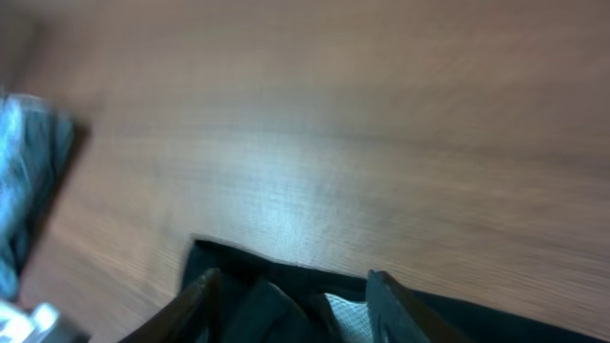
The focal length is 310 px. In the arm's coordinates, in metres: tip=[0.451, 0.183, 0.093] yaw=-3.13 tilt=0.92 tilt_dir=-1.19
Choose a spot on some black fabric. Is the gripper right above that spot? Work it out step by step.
Black fabric: at (488, 325)
Spot straight below the gripper: (376, 293)
Gap right in the picture ≈ 0.054 m
Gap up in the picture ≈ -0.015 m
Picture right, in the arm's axes = (cos(yaw), sin(yaw)) = (cos(-3.13), sin(-3.13)) = (-1.000, -0.012)
Picture up, in the arm's axes = (-sin(yaw), cos(yaw)) = (0.012, -1.000)
Move = gap right * picture right + gap up * picture up = 0.054 * (-1.000, -0.012) + (-0.015) * (0.012, -1.000) = (-0.054, 0.014) m
New position = tip + move = (0.451, 0.183) + (-0.054, 0.014) = (0.397, 0.197) m
Distance to move = sqrt((-0.054)^2 + 0.014^2) = 0.056 m
Lined up (within 0.02 m)? 0.056 >= 0.02, so no
